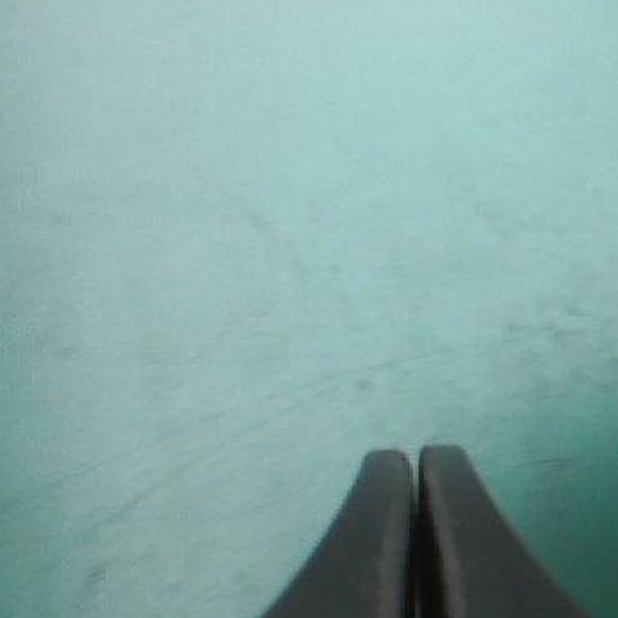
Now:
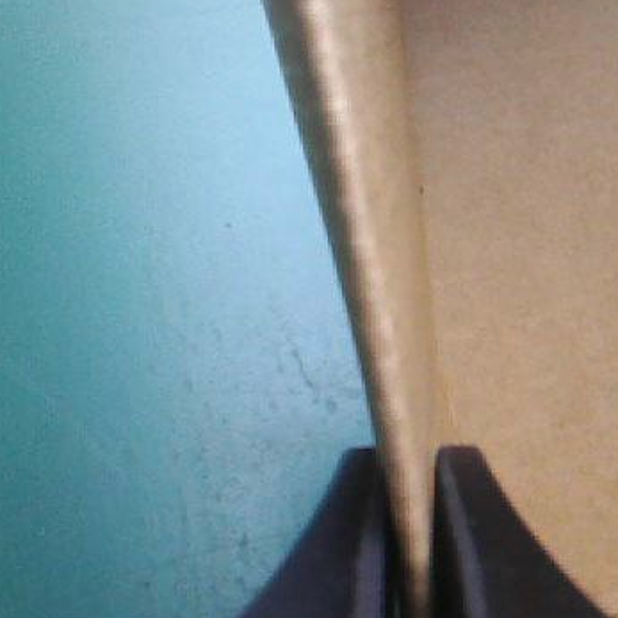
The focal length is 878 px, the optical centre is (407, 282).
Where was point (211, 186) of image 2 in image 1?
[376, 58]
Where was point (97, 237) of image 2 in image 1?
[278, 94]
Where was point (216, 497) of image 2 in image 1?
[433, 332]
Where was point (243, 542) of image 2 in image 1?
[464, 372]
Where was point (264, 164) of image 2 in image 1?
[423, 44]
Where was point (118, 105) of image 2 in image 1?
out of view
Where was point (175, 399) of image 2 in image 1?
[379, 244]
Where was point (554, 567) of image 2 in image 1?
on the gripper
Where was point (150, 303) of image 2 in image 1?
[339, 157]
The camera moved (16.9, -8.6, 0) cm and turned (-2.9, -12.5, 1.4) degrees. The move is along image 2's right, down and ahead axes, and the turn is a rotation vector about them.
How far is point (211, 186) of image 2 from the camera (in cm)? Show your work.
Match in image 1: (376, 58)
Lens distortion: small
Without the rotation = (376, 58) rotated by (2.9, 12.5, -1.4) degrees = (564, 4)
Disparity in x = 564 - 211 = 353 px
Pixels from centre = 564 - 407 = 157 px
Depth = (focal length · move right - pixels from centre · move ahead) / disparity = (878 · 16.9 - 157 · 0) / 353 = (14838.2 - 0) / 353 = 14838.2 / 353 = 42.0 cm
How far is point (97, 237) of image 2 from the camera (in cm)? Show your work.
Match in image 1: (278, 94)
Lens distortion: small
Without the rotation = (278, 94) rotated by (2.9, 12.5, -1.4) degrees = (465, 50)
Disparity in x = 465 - 97 = 368 px
Pixels from centre = 465 - 407 = 58 px
Depth = (focal length · move right - pixels from centre · move ahead) / disparity = (878 · 16.9 - 58 · 0) / 368 = (14838.2 - 0) / 368 = 14838.2 / 368 = 40.3 cm
